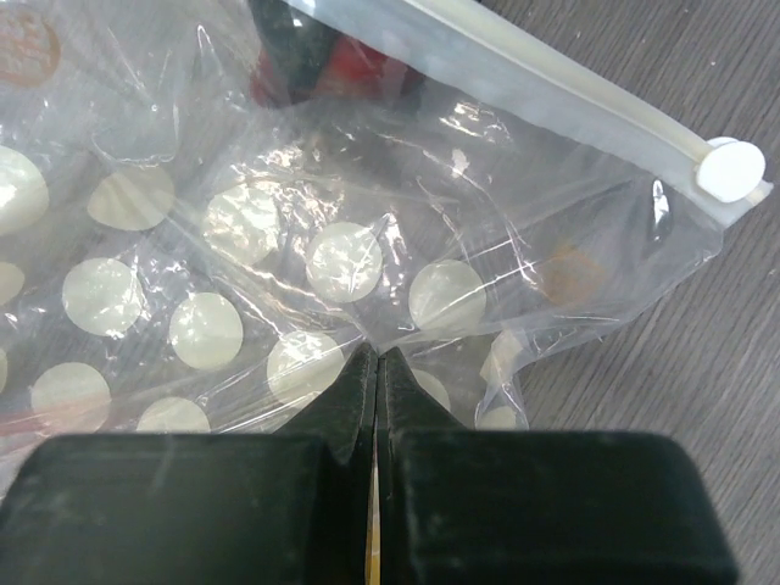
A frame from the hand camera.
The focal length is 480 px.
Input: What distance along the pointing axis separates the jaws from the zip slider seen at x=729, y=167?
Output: 19 mm
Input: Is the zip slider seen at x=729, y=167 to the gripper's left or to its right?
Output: right
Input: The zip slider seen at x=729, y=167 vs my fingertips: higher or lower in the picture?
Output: higher
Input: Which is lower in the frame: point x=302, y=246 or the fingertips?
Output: the fingertips
